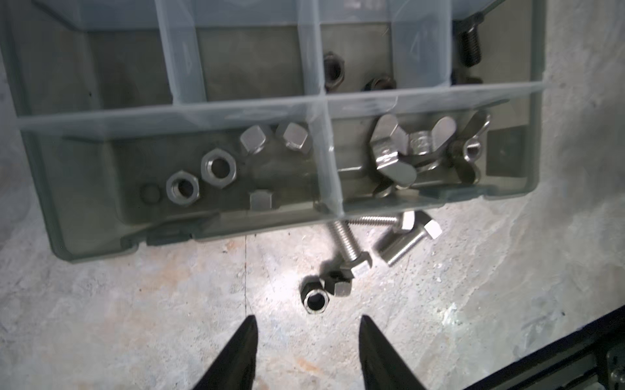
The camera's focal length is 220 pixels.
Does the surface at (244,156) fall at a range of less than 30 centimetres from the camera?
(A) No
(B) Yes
B
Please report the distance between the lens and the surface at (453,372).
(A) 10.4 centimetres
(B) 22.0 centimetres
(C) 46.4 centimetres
B
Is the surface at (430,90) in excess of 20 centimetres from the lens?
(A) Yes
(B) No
B
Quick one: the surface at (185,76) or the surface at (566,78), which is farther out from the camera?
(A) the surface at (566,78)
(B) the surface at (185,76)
A
